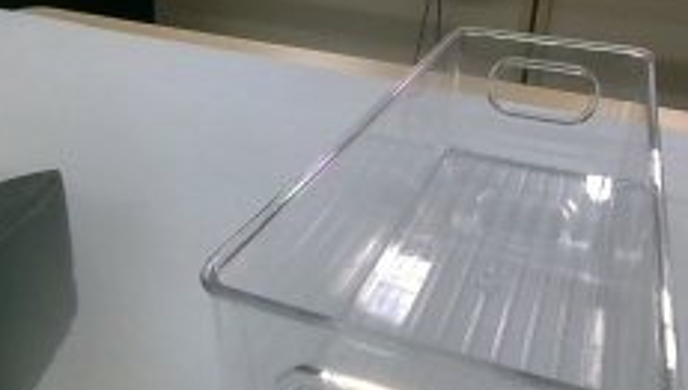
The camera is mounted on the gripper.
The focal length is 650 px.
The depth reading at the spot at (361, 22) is 164 centimetres.
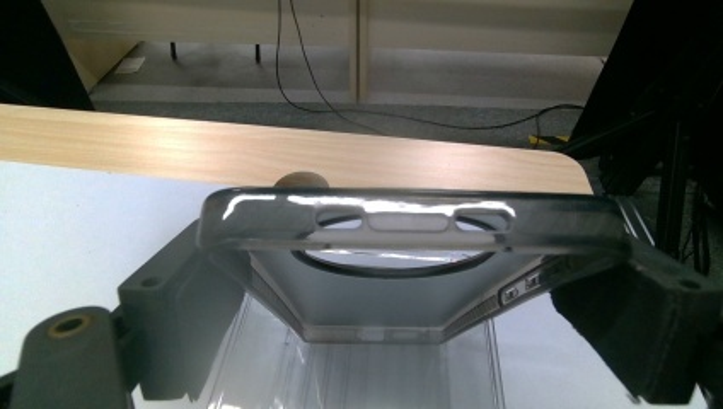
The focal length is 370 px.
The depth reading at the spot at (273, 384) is 20 centimetres.
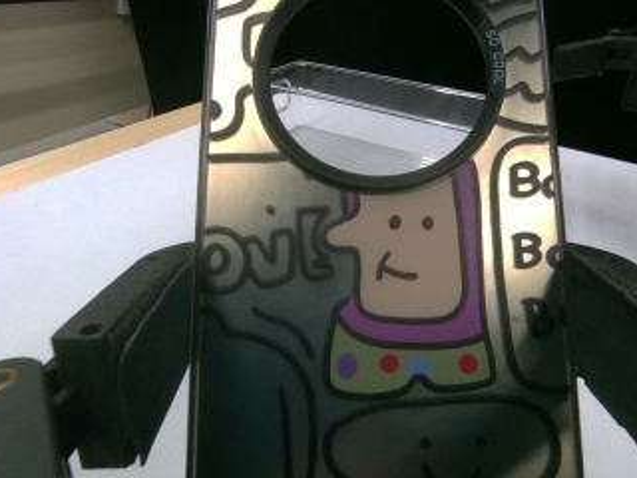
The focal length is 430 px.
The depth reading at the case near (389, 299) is 8 centimetres.
